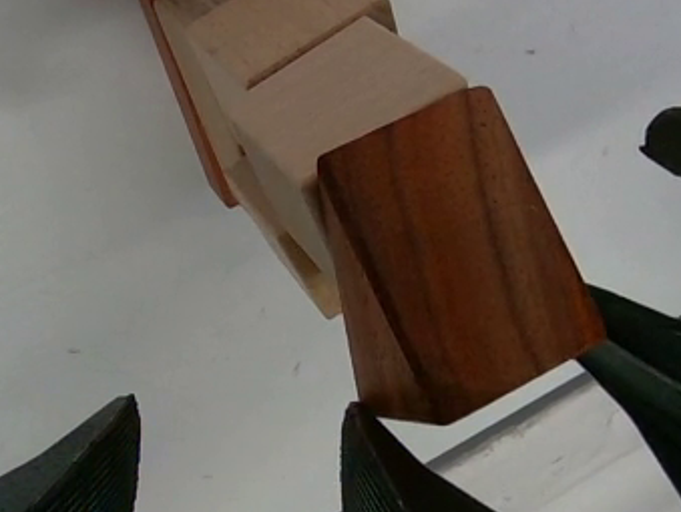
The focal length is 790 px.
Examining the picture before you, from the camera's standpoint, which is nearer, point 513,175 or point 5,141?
point 513,175

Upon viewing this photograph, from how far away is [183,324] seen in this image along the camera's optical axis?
10.09 inches

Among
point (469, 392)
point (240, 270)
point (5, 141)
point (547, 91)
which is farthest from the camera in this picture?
point (547, 91)

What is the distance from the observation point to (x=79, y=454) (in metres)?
0.10

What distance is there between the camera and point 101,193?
8.49 inches

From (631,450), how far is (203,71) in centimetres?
42.9

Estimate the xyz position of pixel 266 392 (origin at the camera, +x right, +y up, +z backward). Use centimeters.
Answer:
(-2.8, -5.2, -29.5)

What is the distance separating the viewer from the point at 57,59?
190 millimetres

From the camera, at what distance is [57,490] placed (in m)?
0.09

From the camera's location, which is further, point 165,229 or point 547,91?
point 547,91

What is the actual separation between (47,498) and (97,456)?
2.2cm

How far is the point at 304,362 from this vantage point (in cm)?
29.7

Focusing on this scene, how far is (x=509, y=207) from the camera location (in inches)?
4.60

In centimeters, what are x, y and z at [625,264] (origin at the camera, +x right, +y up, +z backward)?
(12.9, -0.4, -37.2)

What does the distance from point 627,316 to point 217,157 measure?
11.1 cm

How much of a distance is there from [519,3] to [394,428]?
18.7 cm

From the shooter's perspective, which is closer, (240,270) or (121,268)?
(121,268)

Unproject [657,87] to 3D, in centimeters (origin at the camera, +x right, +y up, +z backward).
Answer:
(11.8, 6.3, -31.2)

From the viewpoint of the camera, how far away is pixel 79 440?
0.11 m

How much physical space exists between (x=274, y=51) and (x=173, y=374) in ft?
0.51

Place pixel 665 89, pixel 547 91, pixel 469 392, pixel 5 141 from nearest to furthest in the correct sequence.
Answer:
pixel 469 392, pixel 5 141, pixel 547 91, pixel 665 89

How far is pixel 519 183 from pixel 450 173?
1.0cm

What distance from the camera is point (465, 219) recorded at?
4.53 inches
